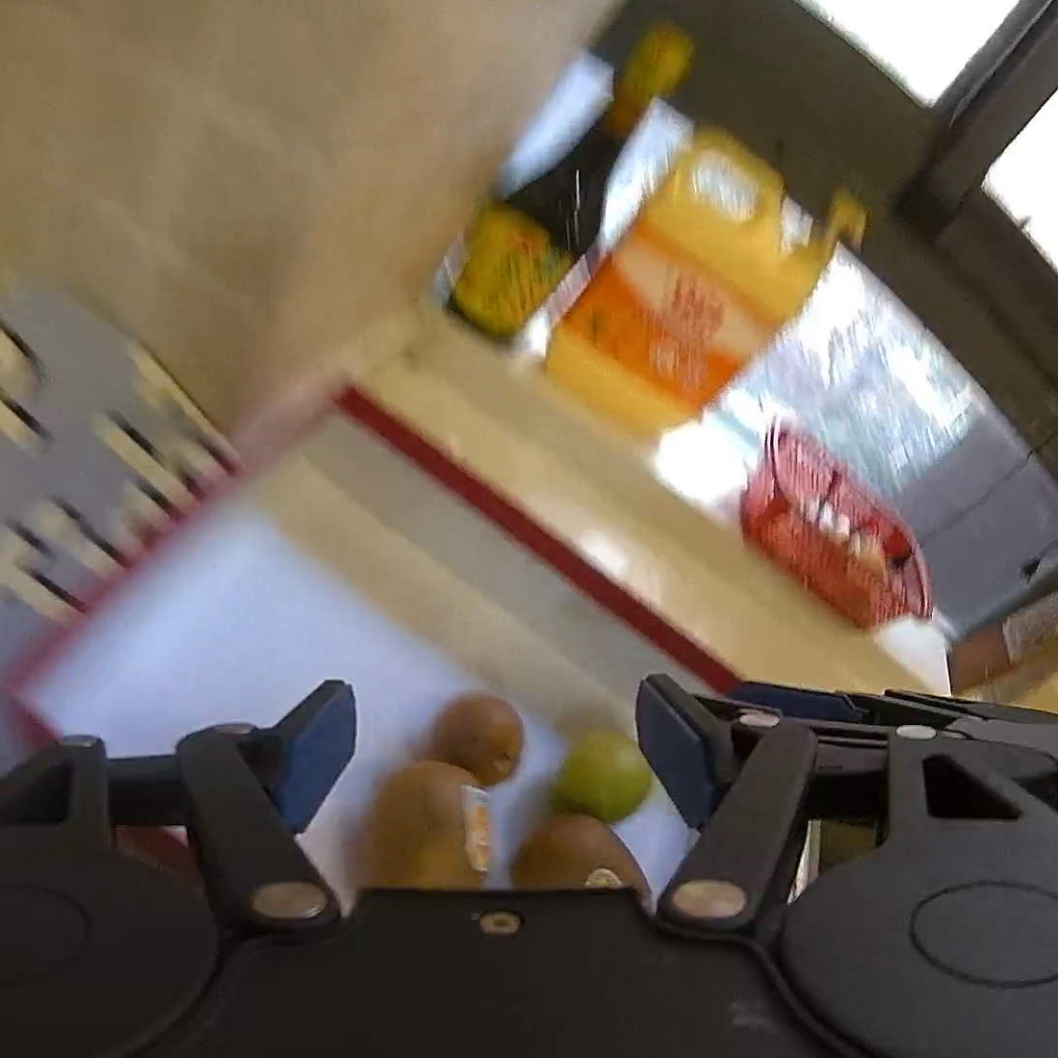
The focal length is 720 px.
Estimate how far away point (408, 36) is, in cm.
20.9
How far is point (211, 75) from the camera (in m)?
0.230
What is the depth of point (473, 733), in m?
0.296
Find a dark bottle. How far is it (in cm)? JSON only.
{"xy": [529, 234], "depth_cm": 46.6}
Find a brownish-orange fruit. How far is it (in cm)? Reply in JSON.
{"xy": [476, 735], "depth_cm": 29.6}
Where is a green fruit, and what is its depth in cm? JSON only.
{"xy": [604, 778], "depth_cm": 30.8}
